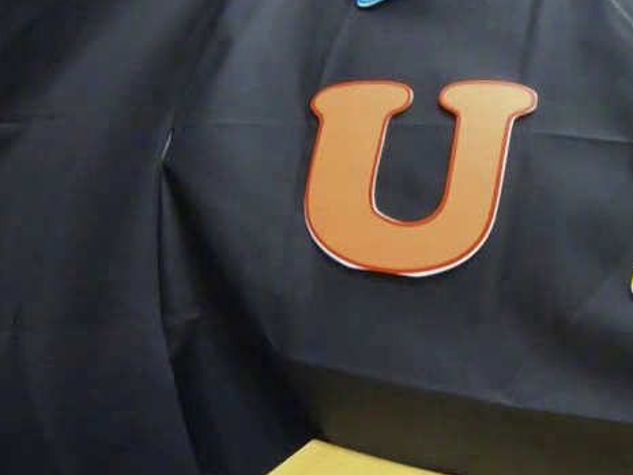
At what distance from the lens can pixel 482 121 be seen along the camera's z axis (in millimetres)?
503

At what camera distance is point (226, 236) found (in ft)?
2.282

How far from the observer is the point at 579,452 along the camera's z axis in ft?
1.346

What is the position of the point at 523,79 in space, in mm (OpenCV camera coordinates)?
(231, -238, 479)

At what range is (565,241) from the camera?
0.430 m

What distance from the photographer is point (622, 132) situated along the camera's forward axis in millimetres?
399

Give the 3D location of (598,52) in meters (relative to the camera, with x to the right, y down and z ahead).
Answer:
(0.304, -0.285, 0.420)

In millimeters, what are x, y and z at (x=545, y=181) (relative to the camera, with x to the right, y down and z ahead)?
(255, -82, 452)

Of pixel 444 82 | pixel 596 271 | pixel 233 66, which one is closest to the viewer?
pixel 596 271

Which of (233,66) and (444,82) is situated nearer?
(444,82)

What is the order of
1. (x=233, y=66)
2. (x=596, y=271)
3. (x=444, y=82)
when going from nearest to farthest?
(x=596, y=271) < (x=444, y=82) < (x=233, y=66)

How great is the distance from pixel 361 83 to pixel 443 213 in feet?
0.867

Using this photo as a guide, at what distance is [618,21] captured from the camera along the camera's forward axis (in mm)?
399

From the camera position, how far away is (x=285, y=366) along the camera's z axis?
2.152 feet

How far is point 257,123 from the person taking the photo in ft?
2.274

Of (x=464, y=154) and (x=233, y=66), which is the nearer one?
(x=464, y=154)

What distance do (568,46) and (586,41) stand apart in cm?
2.4

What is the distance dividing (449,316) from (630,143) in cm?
32.5

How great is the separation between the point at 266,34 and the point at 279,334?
56.5 cm

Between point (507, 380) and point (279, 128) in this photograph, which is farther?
point (279, 128)

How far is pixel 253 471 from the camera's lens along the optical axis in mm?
738

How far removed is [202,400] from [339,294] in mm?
383

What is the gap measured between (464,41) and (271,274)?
1.501 ft
